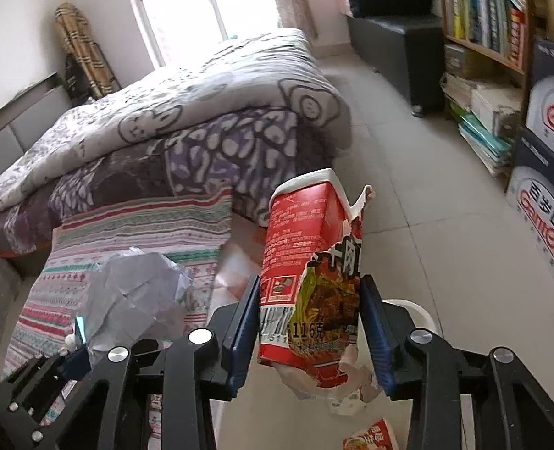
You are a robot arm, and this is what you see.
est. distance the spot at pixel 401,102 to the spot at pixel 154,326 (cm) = 136.8
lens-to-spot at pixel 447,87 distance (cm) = 82.7
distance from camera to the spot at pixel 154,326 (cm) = 13.7
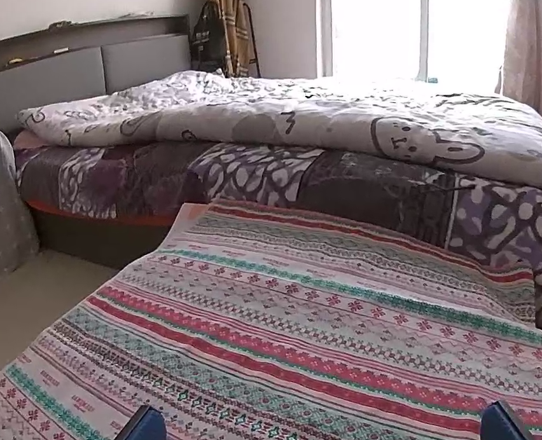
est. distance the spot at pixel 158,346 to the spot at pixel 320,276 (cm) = 22.8
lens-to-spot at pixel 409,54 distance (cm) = 243.4
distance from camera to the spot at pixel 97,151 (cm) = 111.7
